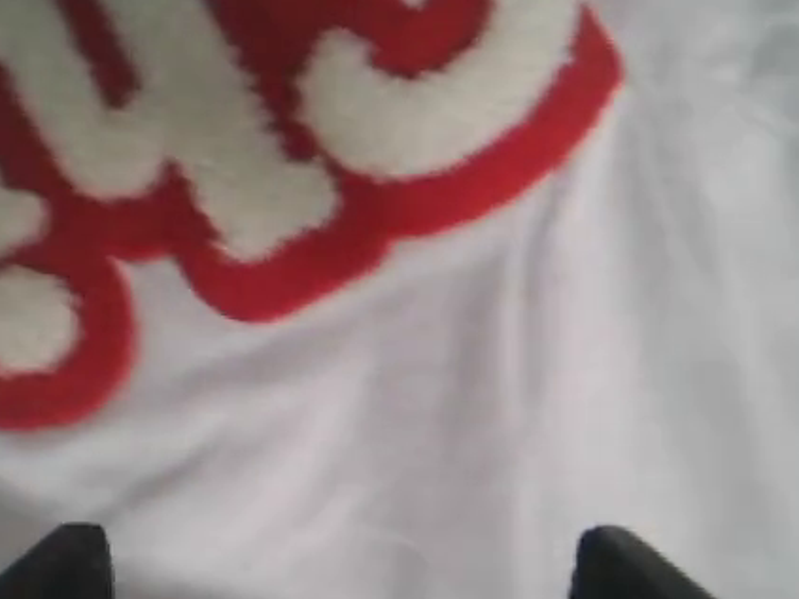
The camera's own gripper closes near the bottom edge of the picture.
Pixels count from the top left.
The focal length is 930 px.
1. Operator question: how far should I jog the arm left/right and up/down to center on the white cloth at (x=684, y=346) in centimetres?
6.1 centimetres to the right, 1.3 centimetres up
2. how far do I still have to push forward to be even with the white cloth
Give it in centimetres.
5.3 centimetres
